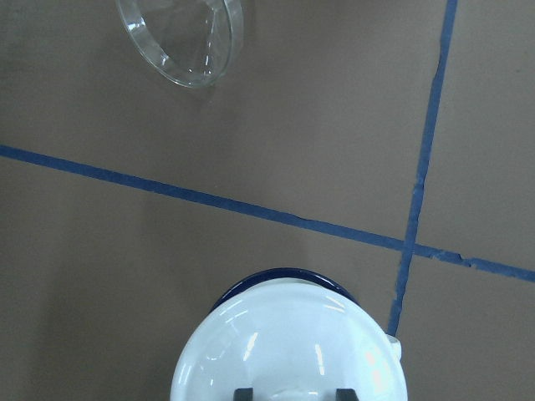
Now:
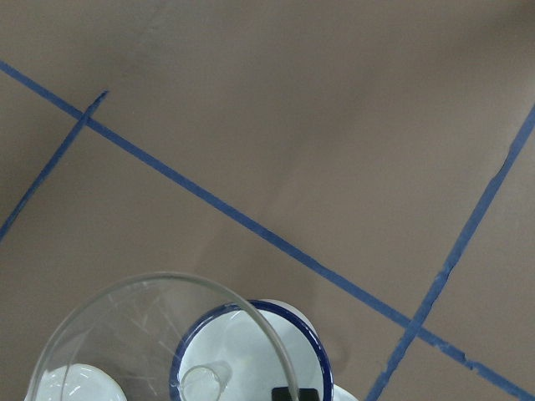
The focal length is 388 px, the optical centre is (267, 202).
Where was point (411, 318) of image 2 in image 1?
[403, 239]
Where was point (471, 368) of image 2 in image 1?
[469, 265]
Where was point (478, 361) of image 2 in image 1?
[474, 256]
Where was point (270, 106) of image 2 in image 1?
[190, 66]
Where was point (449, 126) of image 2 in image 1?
[379, 40]
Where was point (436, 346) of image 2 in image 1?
[434, 257]
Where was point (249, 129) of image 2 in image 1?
[176, 98]
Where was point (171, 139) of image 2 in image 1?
[88, 134]
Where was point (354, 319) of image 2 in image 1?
[351, 259]
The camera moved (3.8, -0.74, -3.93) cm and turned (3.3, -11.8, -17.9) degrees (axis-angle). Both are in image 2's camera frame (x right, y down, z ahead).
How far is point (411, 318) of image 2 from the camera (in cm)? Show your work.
Same point in image 1: (403, 239)
Lens distortion: small
Without the rotation = (403, 239) rotated by (-3.3, 11.8, 17.9) degrees = (477, 324)
Parallax in x = 477 - 411 = 66 px
Pixels from centre = 477 - 267 = 210 px
Depth = (focal length * move right - pixels from centre * move ahead) / parallax = (388 * 3.8 - 210 * (-3.93)) / 66 = (1474.4 - (-825.3)) / 66 = 2299.7 / 66 = 34.8 cm
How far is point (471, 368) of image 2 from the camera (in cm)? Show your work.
Same point in image 1: (469, 265)
Lens distortion: small
Without the rotation = (469, 265) rotated by (-3.3, 11.8, 17.9) degrees = (548, 381)
Parallax in x = 548 - 471 = 77 px
Pixels from centre = 548 - 267 = 281 px
Depth = (focal length * move right - pixels from centre * move ahead) / parallax = (388 * 3.8 - 281 * (-3.93)) / 77 = (1474.4 - (-1104.33)) / 77 = 2578.73 / 77 = 33.5 cm
